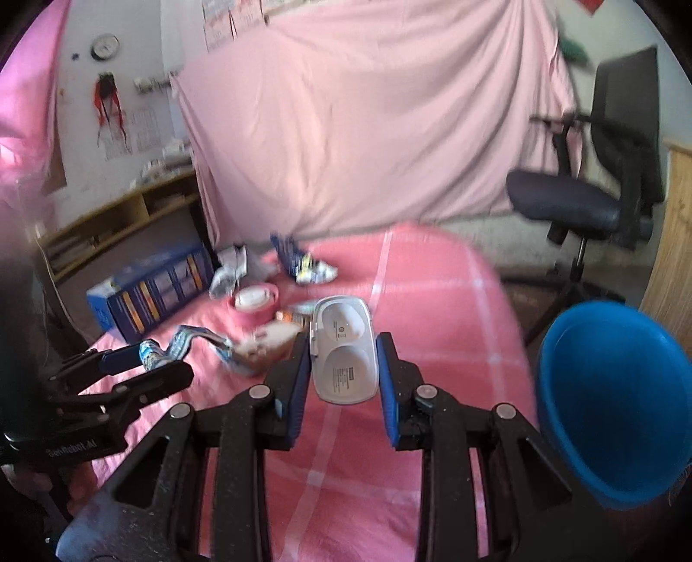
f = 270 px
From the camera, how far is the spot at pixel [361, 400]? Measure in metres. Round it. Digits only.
0.10
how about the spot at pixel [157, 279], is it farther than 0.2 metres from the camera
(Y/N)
Y
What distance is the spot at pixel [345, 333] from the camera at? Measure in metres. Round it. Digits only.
0.12
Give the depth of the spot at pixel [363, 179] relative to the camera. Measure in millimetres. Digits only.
1110
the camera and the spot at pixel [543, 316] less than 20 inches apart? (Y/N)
N
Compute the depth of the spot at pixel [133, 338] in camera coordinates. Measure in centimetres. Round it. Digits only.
26
